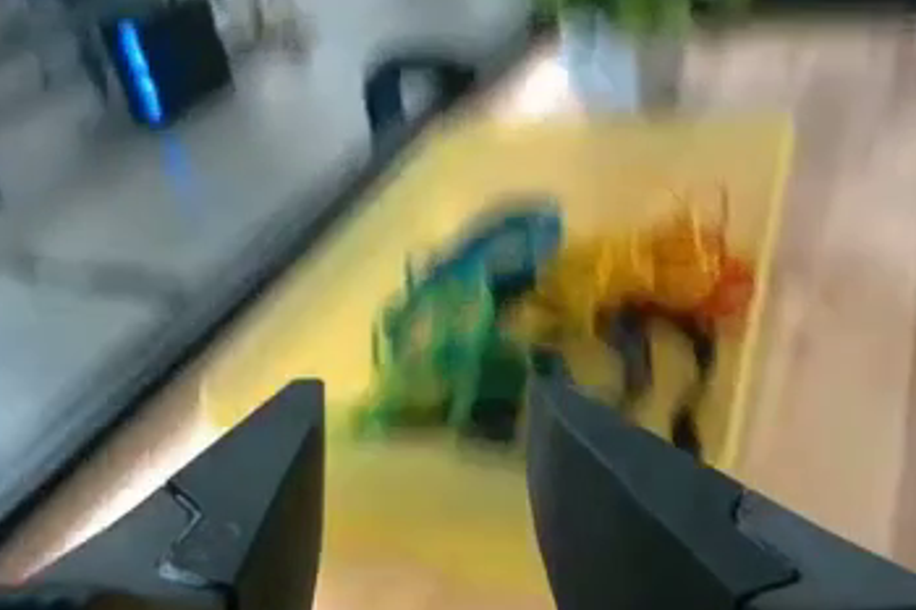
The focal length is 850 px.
From the end effector's own viewpoint, up or down to point at the shallow translucent yellow plastic bin at x=425, y=503? Answer: down
What is the depth gap between the gripper fingertips and the shallow translucent yellow plastic bin at x=425, y=503, along the approach direction only? (Unit: centimeters) Number only. Answer: 18.2
